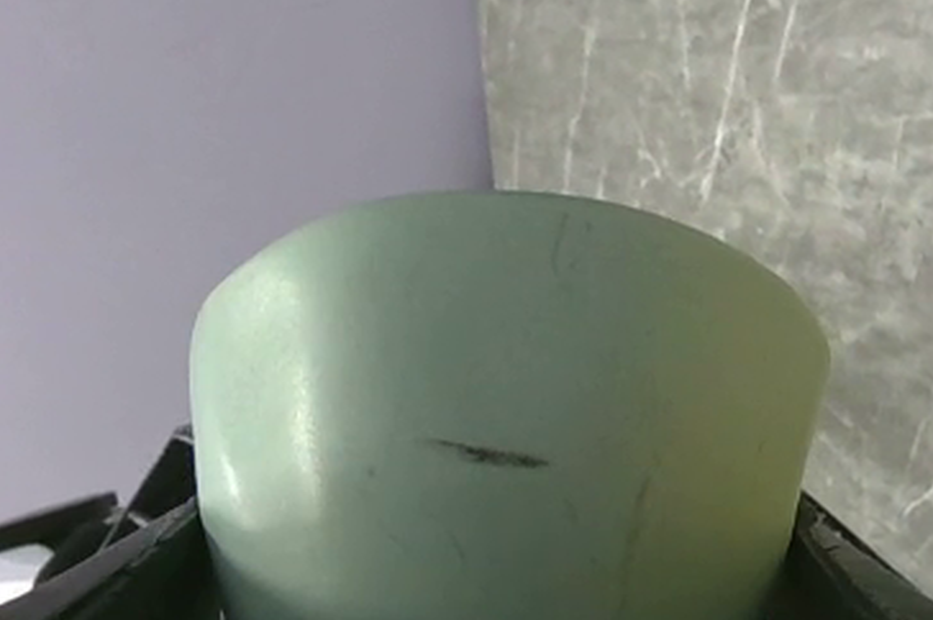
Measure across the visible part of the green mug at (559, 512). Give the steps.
Actual span ~ 7.0 cm
Edges: (203, 512), (793, 512)
Span in pixels = 793 - 203 = 590 px
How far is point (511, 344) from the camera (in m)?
0.103
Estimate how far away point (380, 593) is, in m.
0.104
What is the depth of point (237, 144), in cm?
73.8
